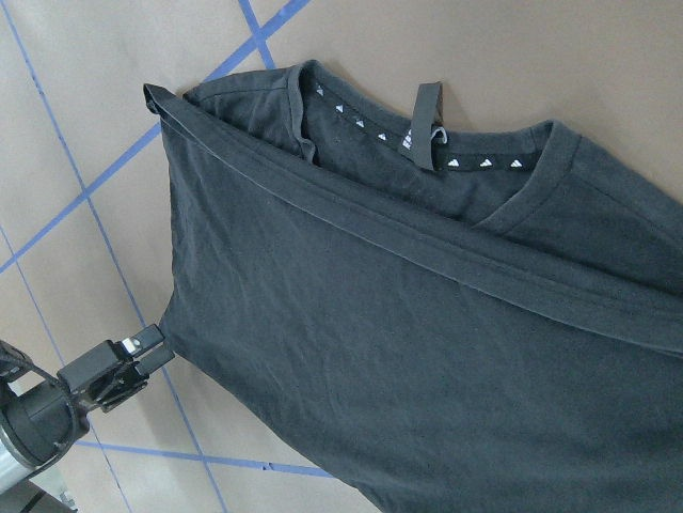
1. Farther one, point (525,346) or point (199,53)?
point (199,53)
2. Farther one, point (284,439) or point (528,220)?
point (284,439)
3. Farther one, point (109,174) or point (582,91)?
point (109,174)
